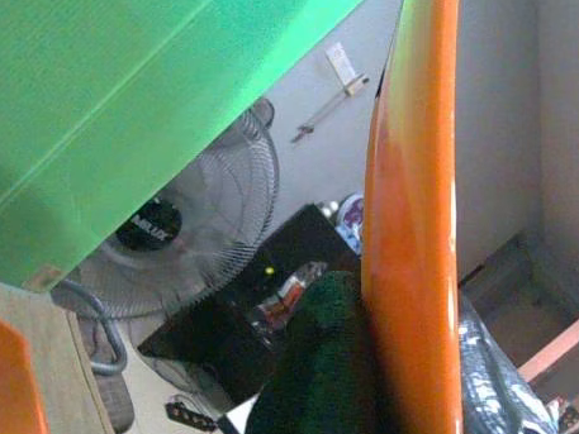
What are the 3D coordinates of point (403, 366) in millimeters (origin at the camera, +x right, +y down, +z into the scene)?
(14, 18, 59)

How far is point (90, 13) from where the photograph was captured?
316 mm

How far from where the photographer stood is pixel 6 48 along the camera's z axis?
30.5 centimetres

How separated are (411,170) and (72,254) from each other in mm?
416

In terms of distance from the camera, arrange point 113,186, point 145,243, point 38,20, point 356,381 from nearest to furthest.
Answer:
point 356,381
point 38,20
point 113,186
point 145,243

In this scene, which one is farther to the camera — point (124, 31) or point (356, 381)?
point (124, 31)

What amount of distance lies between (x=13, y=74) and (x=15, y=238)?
131mm

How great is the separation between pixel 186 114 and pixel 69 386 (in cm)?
21.6

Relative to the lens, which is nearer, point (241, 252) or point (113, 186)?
point (113, 186)

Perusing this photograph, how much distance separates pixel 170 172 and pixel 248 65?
0.106 m

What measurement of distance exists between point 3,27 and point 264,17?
0.542 feet

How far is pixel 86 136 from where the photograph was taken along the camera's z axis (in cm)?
36.7

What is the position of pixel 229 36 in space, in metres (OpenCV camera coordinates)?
(-0.041, -0.127, 0.377)

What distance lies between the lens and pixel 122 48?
1.117 ft

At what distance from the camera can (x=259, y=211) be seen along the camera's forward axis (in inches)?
36.09

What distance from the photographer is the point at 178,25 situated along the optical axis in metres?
0.351

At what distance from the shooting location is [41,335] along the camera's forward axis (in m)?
0.397

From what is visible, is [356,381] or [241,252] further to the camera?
[241,252]

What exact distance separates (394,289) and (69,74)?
322 mm

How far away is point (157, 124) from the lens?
39.3 centimetres

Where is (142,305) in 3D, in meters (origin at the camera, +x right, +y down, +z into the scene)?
(-0.247, 0.151, 0.885)

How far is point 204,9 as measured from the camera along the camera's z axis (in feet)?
1.161

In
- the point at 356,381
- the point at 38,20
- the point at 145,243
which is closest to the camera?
the point at 356,381
